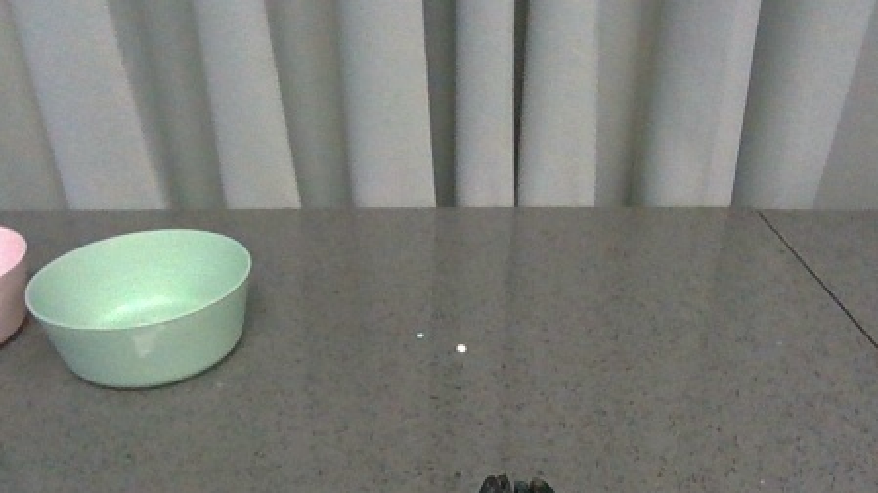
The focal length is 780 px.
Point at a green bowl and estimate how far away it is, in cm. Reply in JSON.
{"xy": [151, 292], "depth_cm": 47.8}
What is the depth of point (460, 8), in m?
0.540
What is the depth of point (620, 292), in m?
0.495
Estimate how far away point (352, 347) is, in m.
0.441
